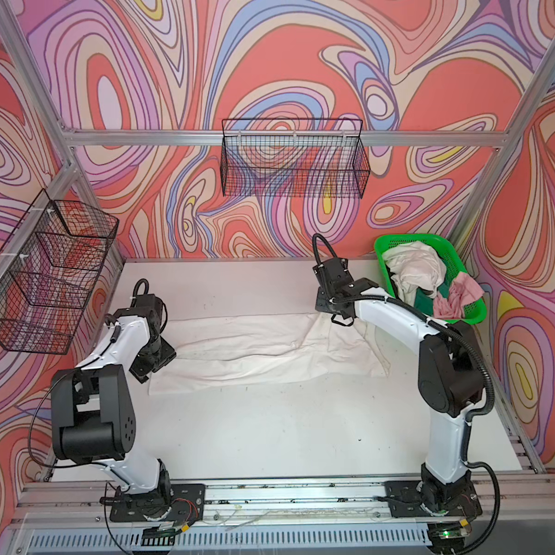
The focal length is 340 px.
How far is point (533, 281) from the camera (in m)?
0.852
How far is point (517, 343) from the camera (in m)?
0.918
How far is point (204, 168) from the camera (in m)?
1.018
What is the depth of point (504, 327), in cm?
96.2
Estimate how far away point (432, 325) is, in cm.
56.3
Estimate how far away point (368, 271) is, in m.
1.212
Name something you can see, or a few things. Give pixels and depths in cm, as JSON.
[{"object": "white cloth in basket", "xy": [411, 266], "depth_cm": 106.4}, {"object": "pink cloth in basket", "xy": [463, 290], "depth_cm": 103.8}]
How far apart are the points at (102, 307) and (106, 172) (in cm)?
43.9
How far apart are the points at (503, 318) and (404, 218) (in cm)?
43.2
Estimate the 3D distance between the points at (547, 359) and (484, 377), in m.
0.510
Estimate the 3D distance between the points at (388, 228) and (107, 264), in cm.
100.6
